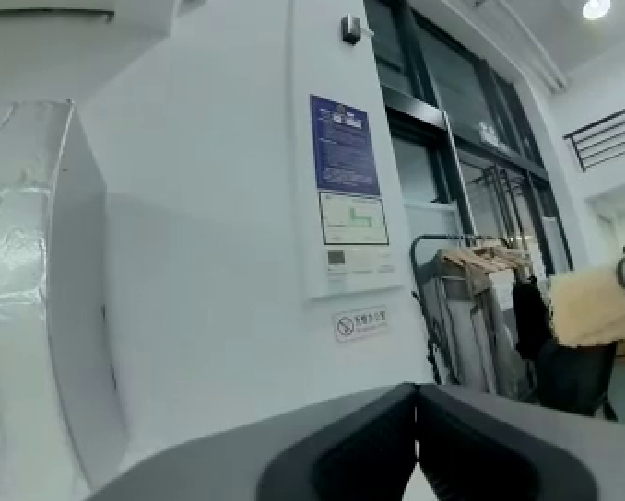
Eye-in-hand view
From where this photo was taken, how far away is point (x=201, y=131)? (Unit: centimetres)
Its depth is about 91.8 centimetres.
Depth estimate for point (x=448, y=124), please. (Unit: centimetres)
Somewhere near 195.7 centimetres.
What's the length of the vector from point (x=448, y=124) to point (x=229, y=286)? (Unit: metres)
2.068 metres or so.
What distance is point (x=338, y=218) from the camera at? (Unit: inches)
40.5 inches or so.
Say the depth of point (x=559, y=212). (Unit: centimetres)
About 298.0 centimetres.
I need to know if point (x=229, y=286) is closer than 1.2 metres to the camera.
yes
